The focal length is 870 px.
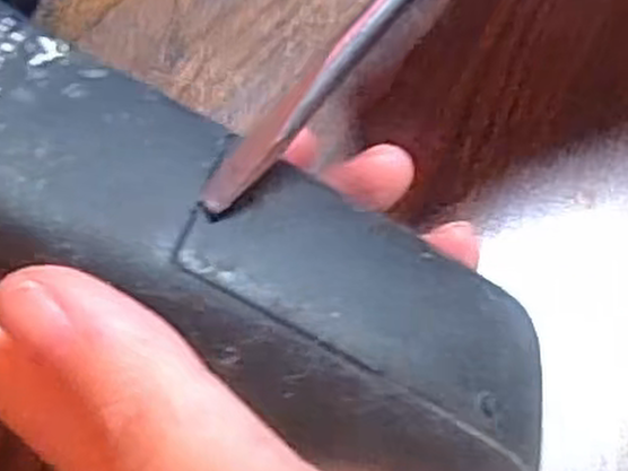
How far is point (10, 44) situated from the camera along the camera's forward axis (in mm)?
128

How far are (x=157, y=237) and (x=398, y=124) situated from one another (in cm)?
10.4

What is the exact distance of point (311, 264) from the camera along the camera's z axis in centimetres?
13.0

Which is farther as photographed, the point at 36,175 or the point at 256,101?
the point at 256,101

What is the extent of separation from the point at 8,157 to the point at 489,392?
0.077m

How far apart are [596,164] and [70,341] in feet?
0.494

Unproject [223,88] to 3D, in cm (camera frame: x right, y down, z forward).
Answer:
(-2.2, -3.6, 20.9)

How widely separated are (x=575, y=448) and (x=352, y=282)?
0.078m

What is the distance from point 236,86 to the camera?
0.688 ft

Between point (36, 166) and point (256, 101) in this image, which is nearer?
point (36, 166)

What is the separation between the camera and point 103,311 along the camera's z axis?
4.04 inches

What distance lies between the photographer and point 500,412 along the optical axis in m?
0.133

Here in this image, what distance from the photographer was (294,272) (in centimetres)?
12.8

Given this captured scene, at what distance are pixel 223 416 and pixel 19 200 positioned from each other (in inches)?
1.64

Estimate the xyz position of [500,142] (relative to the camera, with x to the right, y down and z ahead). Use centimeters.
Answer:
(4.4, -2.3, 21.4)

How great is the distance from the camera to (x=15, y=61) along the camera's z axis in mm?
126

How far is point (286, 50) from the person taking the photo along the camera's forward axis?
0.711ft

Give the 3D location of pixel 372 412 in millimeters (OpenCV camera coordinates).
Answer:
(8, 25, 127)

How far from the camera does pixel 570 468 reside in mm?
183

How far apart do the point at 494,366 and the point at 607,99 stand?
0.109 meters
